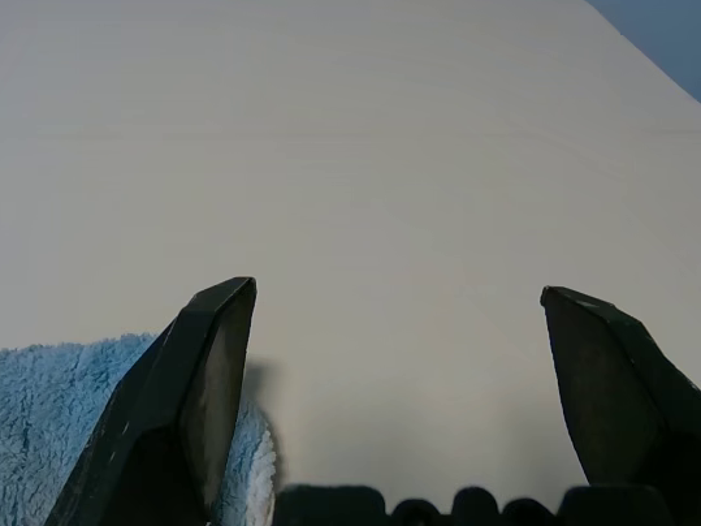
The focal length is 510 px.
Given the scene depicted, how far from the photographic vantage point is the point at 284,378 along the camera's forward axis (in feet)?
0.643

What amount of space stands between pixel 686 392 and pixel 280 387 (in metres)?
0.141

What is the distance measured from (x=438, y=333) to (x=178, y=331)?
0.147 meters

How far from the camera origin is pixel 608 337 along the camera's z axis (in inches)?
3.73

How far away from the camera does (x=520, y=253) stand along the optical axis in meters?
0.250

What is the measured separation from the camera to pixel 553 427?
187 mm

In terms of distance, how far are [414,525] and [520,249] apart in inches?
8.19

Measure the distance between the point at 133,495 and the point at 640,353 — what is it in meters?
0.083

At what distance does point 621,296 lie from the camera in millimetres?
232

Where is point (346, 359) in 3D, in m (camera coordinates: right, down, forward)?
(-0.001, 0.038, 0.204)

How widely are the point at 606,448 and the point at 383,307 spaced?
0.134m

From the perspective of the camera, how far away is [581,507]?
6.1 cm

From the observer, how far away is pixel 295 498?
6.2cm

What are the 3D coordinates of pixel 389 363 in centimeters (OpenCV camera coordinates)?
(1.6, 4.0, 20.4)

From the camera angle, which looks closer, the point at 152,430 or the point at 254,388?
the point at 152,430

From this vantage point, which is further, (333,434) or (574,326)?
(333,434)

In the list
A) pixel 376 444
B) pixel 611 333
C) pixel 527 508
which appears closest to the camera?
pixel 527 508

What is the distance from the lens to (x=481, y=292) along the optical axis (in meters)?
0.232

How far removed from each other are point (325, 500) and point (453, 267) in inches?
7.34

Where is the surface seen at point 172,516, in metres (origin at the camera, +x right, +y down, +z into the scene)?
(-0.025, 0.035, 0.072)

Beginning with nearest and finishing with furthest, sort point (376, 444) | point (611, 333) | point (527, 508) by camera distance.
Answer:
point (527, 508)
point (611, 333)
point (376, 444)

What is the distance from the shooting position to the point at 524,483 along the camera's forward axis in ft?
0.564
